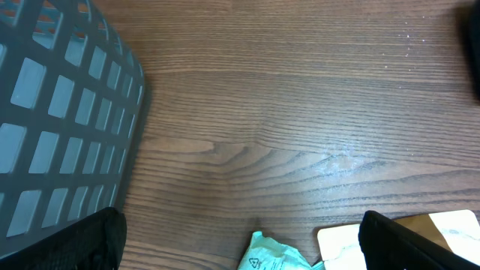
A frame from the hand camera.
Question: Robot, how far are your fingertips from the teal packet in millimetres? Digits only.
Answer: 164

